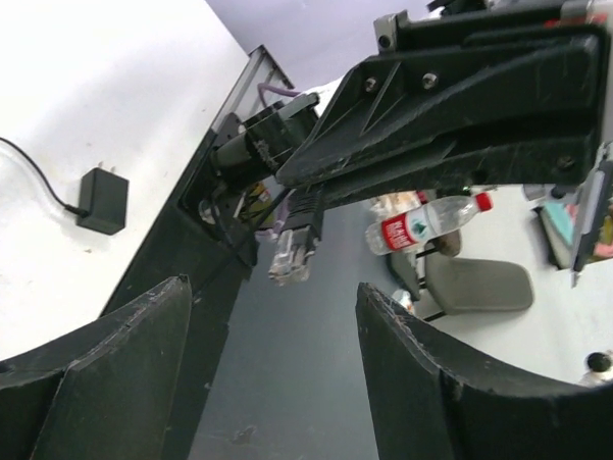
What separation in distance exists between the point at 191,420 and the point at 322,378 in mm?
236

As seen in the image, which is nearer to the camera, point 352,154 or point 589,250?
point 352,154

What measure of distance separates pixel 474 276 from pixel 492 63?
2.529 metres

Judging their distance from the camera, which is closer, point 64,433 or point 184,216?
point 64,433

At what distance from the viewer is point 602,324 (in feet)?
7.276

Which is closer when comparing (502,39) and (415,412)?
(415,412)

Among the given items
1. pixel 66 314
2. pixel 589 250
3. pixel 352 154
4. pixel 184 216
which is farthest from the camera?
pixel 589 250

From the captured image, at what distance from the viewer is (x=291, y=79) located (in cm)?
79.1

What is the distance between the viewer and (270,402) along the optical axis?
1.628ft

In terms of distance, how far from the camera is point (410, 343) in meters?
0.090

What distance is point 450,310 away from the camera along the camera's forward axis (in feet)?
8.101

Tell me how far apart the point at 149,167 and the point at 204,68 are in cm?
21.3

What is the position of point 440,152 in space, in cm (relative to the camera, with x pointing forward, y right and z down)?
(18.6, 5.5, -3.2)

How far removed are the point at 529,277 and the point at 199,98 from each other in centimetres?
245.6

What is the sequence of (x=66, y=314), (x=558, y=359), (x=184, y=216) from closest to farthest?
(x=66, y=314)
(x=184, y=216)
(x=558, y=359)

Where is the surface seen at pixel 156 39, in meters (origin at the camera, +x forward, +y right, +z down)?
(0.540, -0.186, -0.236)

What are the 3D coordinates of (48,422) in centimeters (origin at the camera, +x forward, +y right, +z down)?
(6.2, -3.8, 2.8)

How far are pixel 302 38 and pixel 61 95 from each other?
0.444 m

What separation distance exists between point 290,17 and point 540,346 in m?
2.242

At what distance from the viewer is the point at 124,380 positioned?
0.091 metres

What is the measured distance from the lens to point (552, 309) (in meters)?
2.395

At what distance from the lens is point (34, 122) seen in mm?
369

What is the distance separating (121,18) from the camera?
0.501 meters
